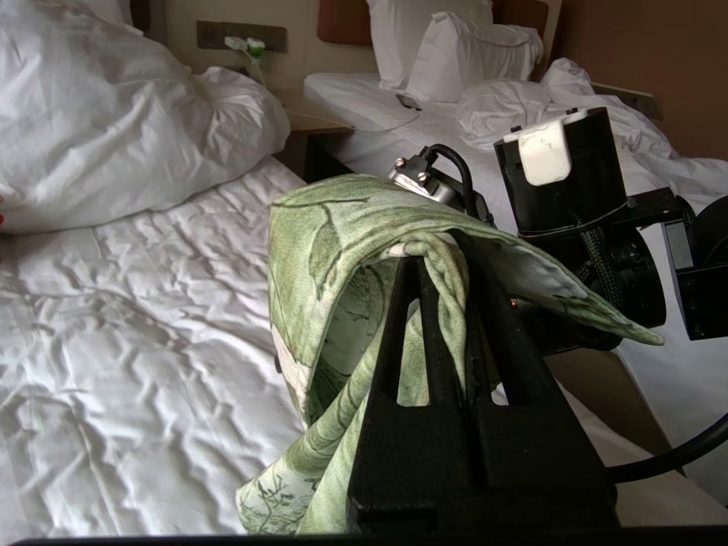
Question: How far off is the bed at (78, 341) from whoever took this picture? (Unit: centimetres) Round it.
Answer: 65

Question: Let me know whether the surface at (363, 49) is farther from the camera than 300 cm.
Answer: no

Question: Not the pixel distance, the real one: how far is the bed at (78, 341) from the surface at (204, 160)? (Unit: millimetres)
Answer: 457

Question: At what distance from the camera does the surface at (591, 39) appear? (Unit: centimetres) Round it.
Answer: 219

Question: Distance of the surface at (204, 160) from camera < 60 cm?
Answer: no

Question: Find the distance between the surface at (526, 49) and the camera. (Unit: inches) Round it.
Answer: 83

